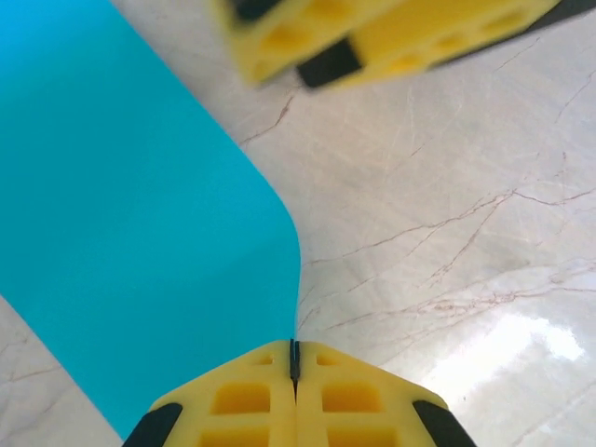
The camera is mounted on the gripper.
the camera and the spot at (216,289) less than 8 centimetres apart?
No.

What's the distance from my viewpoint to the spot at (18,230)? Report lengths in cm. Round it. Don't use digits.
Thirteen centimetres.

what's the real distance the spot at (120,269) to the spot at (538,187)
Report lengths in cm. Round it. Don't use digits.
Sixteen centimetres.

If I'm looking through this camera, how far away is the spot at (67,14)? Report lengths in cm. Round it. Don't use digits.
Fourteen centimetres.

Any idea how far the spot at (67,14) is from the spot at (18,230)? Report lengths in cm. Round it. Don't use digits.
Nine centimetres.

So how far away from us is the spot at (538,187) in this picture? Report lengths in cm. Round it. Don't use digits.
Thirteen centimetres.

